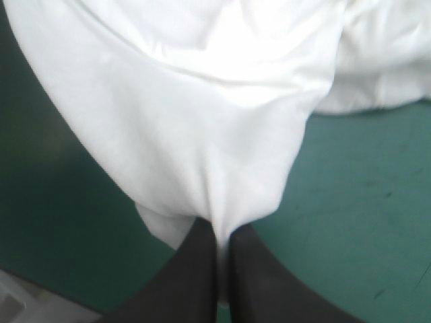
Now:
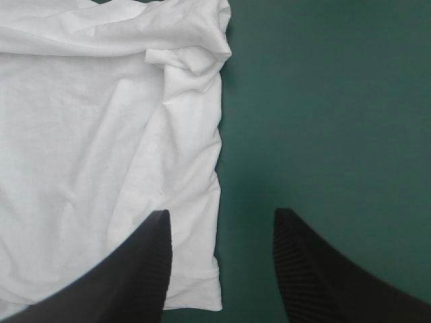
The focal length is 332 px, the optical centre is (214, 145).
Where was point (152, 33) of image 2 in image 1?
out of view
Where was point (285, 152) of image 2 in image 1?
out of view
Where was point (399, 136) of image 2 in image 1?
out of view
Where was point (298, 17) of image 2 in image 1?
out of view
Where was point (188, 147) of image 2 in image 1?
out of view
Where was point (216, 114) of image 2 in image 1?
out of view
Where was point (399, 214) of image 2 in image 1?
out of view
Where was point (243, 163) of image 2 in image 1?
out of view
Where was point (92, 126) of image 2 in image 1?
out of view
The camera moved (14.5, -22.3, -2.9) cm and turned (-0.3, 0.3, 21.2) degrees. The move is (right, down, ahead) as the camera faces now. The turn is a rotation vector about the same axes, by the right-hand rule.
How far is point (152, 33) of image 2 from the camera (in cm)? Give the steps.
Match in image 1: out of view, so can't triangulate
Depth ≈ 31.1 cm
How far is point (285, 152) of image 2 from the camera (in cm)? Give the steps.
Match in image 1: out of view, so can't triangulate
Depth ≈ 33.1 cm
